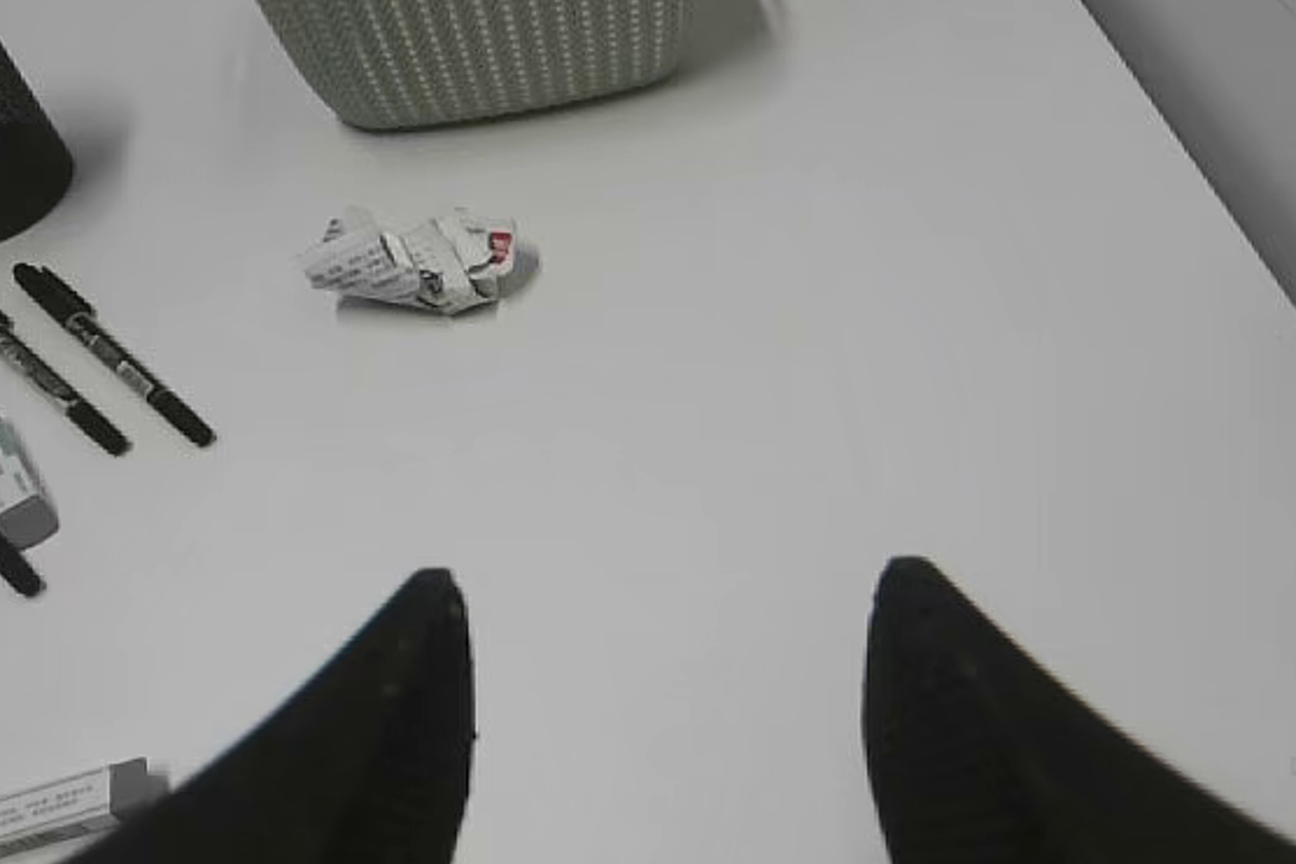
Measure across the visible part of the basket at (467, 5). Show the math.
Real span ≈ 17.2 cm
Opposite edges: (264, 15), (691, 15)
Span in pixels = 691 − 264 = 427 px
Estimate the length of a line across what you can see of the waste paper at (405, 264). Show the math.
Real span ≈ 7.7 cm
Opposite edges: (304, 264), (513, 264)
Span in pixels = 513 − 304 = 209 px
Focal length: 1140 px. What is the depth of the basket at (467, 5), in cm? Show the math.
Depth = focal length × real span / span in pixels = 1140 × 17.2 / 427 = 45.9 cm
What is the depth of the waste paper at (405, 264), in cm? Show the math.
Depth = focal length × real span / span in pixels = 1140 × 7.7 / 209 = 42.0 cm
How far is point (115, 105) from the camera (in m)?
0.54
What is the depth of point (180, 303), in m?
0.46
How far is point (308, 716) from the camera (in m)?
0.09
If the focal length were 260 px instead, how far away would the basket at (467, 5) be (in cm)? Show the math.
Depth = focal length × real span / span in pixels = 260 × 17.2 / 427 = 10.5 cm
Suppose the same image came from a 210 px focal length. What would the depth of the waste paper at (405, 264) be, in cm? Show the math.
Depth = focal length × real span / span in pixels = 210 × 7.7 / 209 = 7.7 cm
